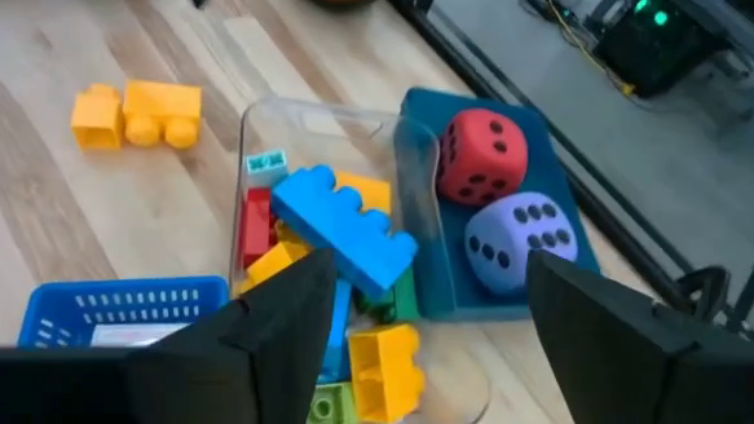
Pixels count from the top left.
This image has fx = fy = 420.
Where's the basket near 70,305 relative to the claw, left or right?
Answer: left
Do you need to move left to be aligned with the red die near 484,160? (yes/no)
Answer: no
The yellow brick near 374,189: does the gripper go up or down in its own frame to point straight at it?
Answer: down
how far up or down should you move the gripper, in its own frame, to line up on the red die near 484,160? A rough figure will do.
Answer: down by 6 cm
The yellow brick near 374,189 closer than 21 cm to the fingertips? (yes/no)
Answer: no
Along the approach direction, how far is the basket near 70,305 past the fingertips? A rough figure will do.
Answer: roughly 13 cm
